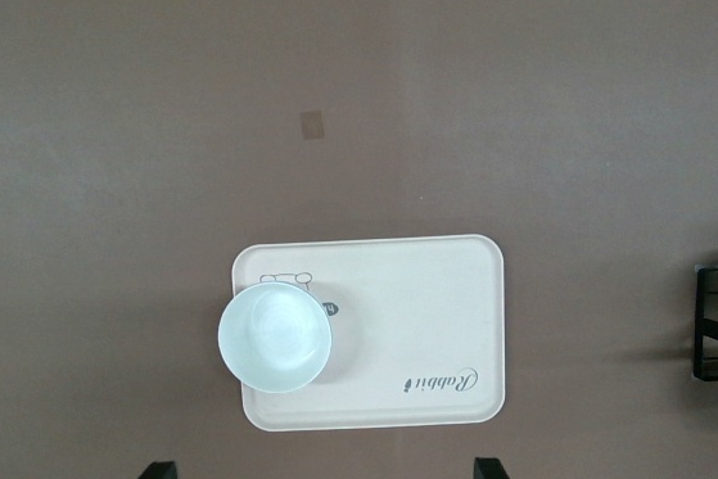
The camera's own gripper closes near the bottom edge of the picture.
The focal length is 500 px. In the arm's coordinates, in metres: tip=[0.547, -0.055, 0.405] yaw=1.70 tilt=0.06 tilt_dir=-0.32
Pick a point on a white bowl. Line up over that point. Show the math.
White bowl: pixel (274, 326)
Where the gripper would land: (361, 282)
Gap right in the picture ~ -0.098 m
Gap up in the picture ~ -0.046 m
Picture right, in the arm's axes = (cos(yaw), sin(yaw)) = (cos(1.70), sin(1.70)) = (-0.129, 0.992)
Picture up, in the arm's axes = (-sin(yaw), cos(yaw)) = (-0.992, -0.129)
Move = gap right * picture right + gap up * picture up = -0.098 * (-0.129, 0.992) + (-0.046) * (-0.992, -0.129) = (0.058, -0.091) m
New position = tip + move = (0.547, -0.055) + (0.058, -0.091) = (0.605, -0.146) m
Length of the move = sqrt(0.058**2 + (-0.091)**2) = 0.108 m
Lined up already (within 0.02 m)? 0.108 >= 0.02, so no
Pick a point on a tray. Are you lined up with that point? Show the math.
Tray: pixel (414, 306)
Where the gripper would land: (361, 282)
Gap right in the picture ~ 0.061 m
Gap up in the picture ~ -0.028 m
Picture right, in the arm's axes = (cos(yaw), sin(yaw)) = (cos(1.70), sin(1.70)) = (-0.129, 0.992)
Picture up, in the arm's axes = (-sin(yaw), cos(yaw)) = (-0.992, -0.129)
Move = gap right * picture right + gap up * picture up = 0.061 * (-0.129, 0.992) + (-0.028) * (-0.992, -0.129) = (0.020, 0.064) m
New position = tip + move = (0.547, -0.055) + (0.020, 0.064) = (0.567, 0.009) m
Length of the move = sqrt(0.020**2 + 0.064**2) = 0.067 m
Lined up (within 0.02 m)? 0.067 >= 0.02, so no
